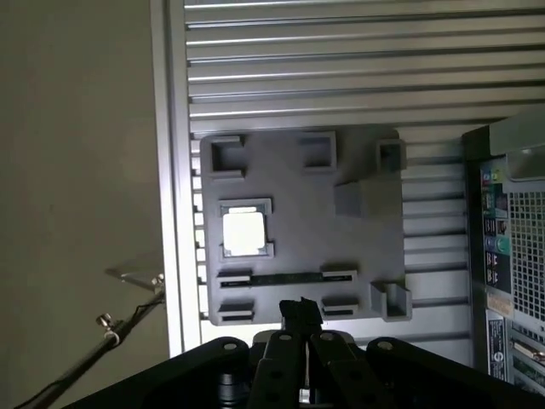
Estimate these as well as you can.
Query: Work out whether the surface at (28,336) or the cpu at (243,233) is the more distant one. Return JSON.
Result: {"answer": "surface at (28,336)"}
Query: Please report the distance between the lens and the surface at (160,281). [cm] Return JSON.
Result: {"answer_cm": 83.1}
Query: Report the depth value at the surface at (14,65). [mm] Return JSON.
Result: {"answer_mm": 1232}
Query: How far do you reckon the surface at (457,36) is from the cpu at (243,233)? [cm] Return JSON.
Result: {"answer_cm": 32.4}
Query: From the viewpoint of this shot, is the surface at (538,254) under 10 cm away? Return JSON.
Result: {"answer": false}
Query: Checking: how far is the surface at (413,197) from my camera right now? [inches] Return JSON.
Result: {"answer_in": 14.7}
